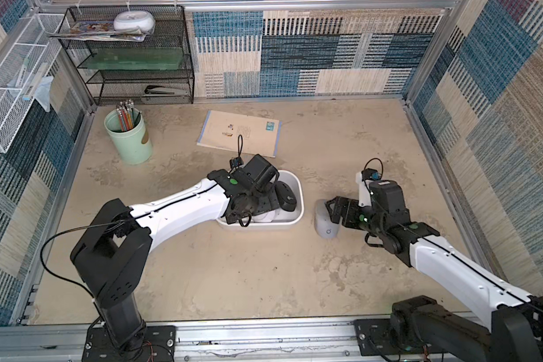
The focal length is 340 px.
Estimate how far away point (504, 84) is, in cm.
83.0
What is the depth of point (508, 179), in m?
0.827
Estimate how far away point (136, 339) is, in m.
0.652
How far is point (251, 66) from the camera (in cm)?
116.1
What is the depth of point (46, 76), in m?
0.824
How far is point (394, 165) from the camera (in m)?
1.047
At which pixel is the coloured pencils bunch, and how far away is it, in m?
(128, 117), 0.975 m
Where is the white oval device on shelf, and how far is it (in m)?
(144, 21), 0.895 m
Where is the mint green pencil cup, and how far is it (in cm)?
(134, 146), 100.8 cm
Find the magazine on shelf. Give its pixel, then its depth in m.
(98, 30), 0.934 m
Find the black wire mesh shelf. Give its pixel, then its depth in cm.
(152, 72), 116.3 cm
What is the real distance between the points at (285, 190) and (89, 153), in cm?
64.1
